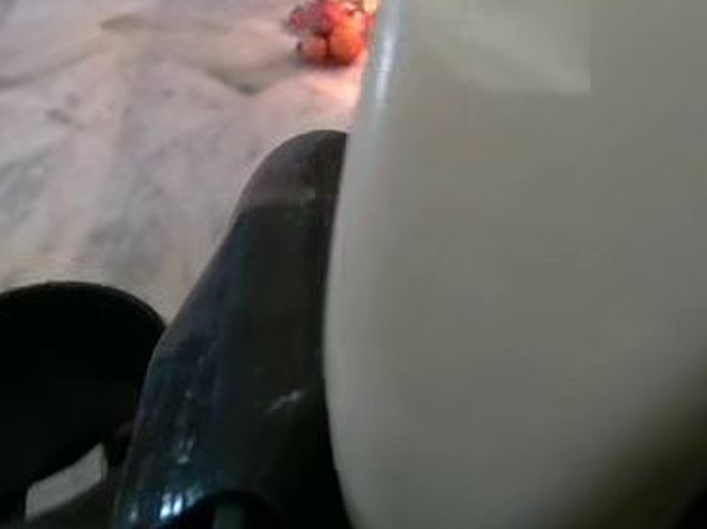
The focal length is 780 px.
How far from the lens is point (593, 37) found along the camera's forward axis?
62 mm

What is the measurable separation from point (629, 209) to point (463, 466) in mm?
32

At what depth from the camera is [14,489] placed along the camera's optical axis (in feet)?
2.880

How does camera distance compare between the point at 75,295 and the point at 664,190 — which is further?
the point at 75,295

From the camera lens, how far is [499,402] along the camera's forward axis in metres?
0.076

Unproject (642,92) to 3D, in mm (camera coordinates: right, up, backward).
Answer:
(23, 14, -62)

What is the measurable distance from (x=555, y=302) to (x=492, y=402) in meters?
0.012

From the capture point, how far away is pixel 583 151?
0.065 meters

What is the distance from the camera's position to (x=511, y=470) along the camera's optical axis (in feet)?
0.263

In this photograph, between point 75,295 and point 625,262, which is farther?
point 75,295

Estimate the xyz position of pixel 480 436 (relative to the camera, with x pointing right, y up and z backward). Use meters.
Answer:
(0.013, -0.017, -0.079)

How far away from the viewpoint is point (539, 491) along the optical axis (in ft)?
0.265

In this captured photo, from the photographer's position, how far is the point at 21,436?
0.864 m

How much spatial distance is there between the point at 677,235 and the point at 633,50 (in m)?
0.016

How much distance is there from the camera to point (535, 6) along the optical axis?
6.3 centimetres

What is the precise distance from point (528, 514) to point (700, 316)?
0.094 feet

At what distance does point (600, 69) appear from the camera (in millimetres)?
62

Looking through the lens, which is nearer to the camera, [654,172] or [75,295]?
[654,172]

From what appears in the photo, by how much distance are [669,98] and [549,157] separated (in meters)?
0.011

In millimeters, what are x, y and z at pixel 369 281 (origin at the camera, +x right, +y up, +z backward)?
(2, -2, -76)

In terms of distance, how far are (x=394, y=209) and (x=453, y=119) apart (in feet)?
0.033
